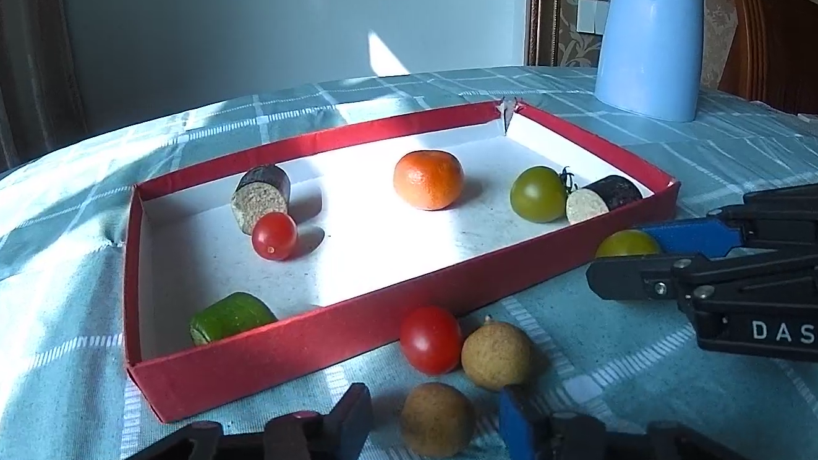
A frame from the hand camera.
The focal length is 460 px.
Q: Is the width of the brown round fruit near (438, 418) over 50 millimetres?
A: nope
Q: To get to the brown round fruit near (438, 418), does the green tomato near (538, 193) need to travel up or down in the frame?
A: down
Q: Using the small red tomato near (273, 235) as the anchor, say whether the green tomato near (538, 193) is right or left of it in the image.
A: right
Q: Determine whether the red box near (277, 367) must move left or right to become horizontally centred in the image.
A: right
